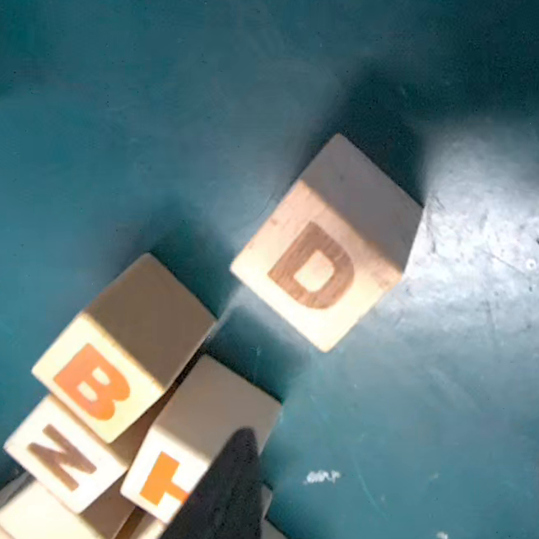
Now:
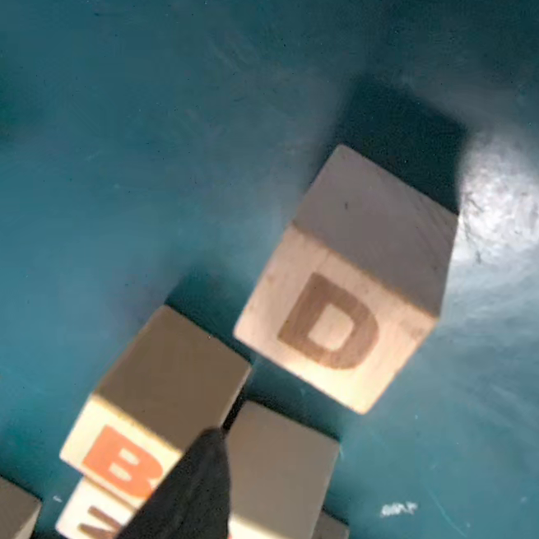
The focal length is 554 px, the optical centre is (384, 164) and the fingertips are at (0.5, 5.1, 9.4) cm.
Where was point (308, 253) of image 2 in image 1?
[309, 204]
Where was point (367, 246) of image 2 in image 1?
[355, 210]
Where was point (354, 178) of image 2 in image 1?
[348, 160]
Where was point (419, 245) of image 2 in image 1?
[393, 219]
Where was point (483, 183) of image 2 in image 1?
[448, 185]
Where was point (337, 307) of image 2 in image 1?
[323, 254]
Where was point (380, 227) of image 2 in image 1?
[366, 199]
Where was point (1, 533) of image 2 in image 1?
out of view
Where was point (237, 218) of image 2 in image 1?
[235, 183]
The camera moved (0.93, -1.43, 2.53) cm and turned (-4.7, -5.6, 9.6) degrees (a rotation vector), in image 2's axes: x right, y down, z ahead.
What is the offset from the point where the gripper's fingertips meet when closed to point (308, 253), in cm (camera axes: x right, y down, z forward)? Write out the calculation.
In image 1: (309, 204)
Lens distortion: small
With the camera's turn undone = (309, 204) rotated by (4.7, 5.6, -9.6) degrees = (367, 166)
Parallax in y = 166 − 253 = -87 px
Pixels from centre = 166 − 164 = 2 px
Depth = (focal length × move down − pixels from centre × move ahead) / parallax = (554 × (-1.43) − 2 × 2.53) / (-87) = (-792.22 − 5.06) / (-87) = -797.28 / (-87) = 9.2 cm
Right of the camera = (x − centre x) × depth / focal length = (308 − 384) × 9.2 / 554 = -1.3 cm
Down from the camera = (y − centre y) × depth / focal length = (253 − 164) × 9.2 / 554 = 1.5 cm
Offset = (right, down, depth) − fingertips = (-1.3, 1.5, 9.2) − (0.5, 5.1, 9.4) = (-1.8, -3.6, -0.2) cm
If I closed now, would that point be between the fingertips? no
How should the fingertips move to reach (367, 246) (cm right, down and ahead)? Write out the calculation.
In image 1: (355, 210)
Lens distortion: small
With the camera's turn undone = (355, 210) rotated by (4.7, 5.6, -9.6) degrees = (413, 164)
Parallax in y = 164 − 246 = -82 px
Pixels from centre = 164 − 164 = 0 px
Depth = (focal length × move down − pixels from centre × move ahead) / parallax = (554 × (-1.43) − 0 × 2.53) / (-82) = (-792.22 − 0) / (-82) = -792.22 / (-82) = 9.7 cm
Right of the camera = (x − centre x) × depth / focal length = (367 − 384) × 9.7 / 554 = -0.3 cm
Down from the camera = (y − centre y) × depth / focal length = (246 − 164) × 9.7 / 554 = 1.4 cm
Offset = (right, down, depth) − fingertips = (-0.3, 1.4, 9.7) − (0.5, 5.1, 9.4) = (-0.8, -3.7, 0.3) cm
If I closed now, would that point be between the fingertips? no
